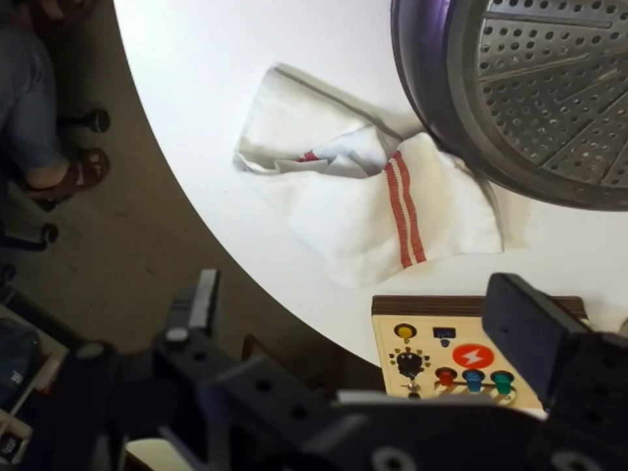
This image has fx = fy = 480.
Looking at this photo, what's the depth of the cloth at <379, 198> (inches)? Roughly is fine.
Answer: 15 in
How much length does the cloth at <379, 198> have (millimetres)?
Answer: 249 mm
